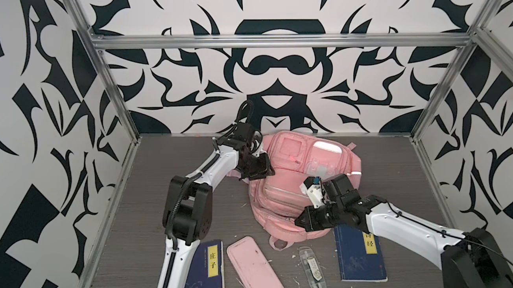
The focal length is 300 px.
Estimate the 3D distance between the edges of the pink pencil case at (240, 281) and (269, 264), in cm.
9.4
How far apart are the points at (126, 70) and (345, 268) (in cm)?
97.9
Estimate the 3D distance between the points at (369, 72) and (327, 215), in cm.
59.3
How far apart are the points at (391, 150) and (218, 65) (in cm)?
76.5
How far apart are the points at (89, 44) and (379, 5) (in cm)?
90.8
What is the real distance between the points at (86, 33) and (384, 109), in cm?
108.4
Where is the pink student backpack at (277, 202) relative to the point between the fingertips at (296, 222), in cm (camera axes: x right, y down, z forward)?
-4.8, -4.6, 9.8
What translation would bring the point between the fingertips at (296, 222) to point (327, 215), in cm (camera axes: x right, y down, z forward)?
6.6, -3.8, -11.8
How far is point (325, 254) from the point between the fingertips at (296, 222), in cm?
14.7
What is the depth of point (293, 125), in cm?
126.0
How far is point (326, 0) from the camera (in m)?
0.880
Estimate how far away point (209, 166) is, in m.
0.703
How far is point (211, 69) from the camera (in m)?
1.058
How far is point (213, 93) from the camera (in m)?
1.128
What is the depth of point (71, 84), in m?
0.882
